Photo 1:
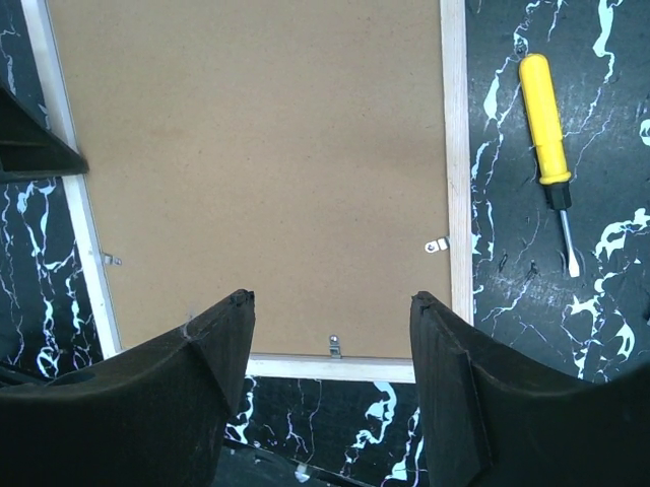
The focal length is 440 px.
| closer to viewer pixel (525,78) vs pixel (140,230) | Pixel (525,78). |
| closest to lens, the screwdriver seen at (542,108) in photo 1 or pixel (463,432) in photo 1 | Pixel (463,432) in photo 1. |
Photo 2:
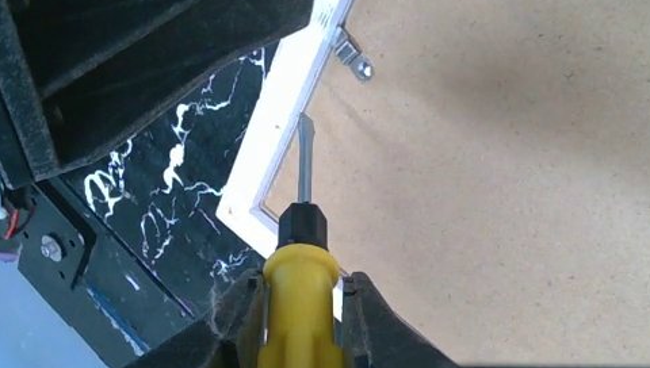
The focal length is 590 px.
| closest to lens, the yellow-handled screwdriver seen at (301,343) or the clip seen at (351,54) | The yellow-handled screwdriver. |
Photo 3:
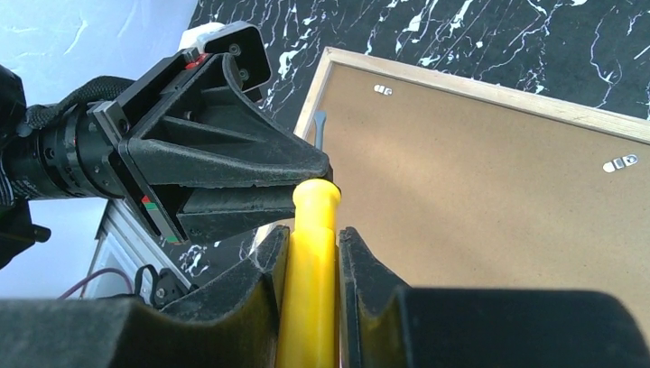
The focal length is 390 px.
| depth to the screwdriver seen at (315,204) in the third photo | 14 cm. |
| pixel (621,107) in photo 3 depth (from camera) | 31 cm. |
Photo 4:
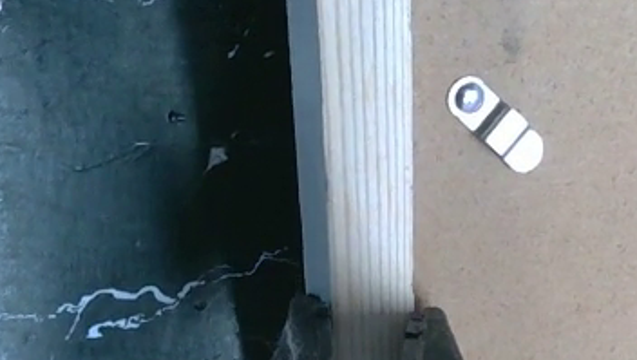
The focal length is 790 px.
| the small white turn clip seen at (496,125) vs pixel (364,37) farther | The small white turn clip seen at (496,125). |
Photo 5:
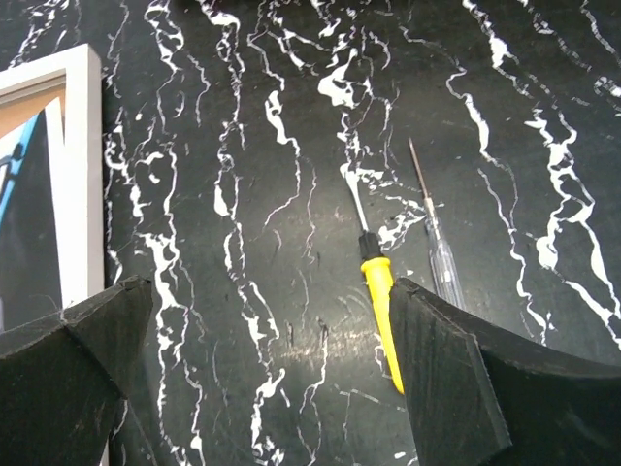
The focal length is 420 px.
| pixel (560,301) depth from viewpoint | 26 cm. |
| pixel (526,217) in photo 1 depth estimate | 30 cm. |
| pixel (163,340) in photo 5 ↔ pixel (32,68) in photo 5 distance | 28 cm. |
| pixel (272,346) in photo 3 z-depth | 11 cm. |
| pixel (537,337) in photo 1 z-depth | 32 cm. |
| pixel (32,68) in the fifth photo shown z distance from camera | 37 cm. |
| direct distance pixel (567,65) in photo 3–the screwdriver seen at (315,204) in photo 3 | 31 cm. |
